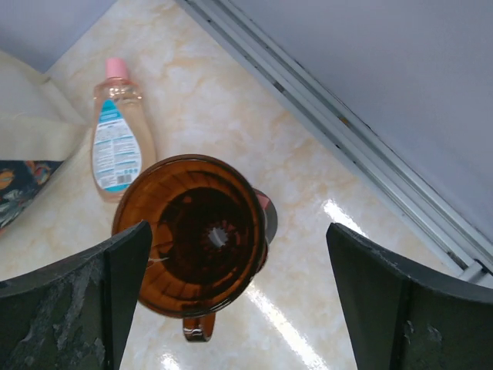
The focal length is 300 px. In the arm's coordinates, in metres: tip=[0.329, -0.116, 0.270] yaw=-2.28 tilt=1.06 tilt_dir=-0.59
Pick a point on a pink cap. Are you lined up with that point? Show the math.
Pink cap: at (116, 68)
Going straight down, the gripper lands at: (253, 231)
Gap right in the image ≈ -0.221 m
Gap up in the image ≈ 0.228 m
Image right, in the arm's axes = (cos(yaw), sin(yaw)) = (cos(-2.28), sin(-2.28)) = (-0.651, -0.759)
Image up, in the arm's axes = (-sin(yaw), cos(yaw)) = (0.759, -0.651)
Move = gap right × image right + gap up × image up = -0.221 × (-0.651, -0.759) + 0.228 × (0.759, -0.651) = (0.317, 0.019) m
Target = tip + move = (0.329, -0.116) + (0.317, 0.019) = (0.646, -0.097) m
Distance to move = √(0.317² + 0.019²) = 0.318 m
Lined up (within 0.02 m)? 0.318 ≥ 0.02, so no
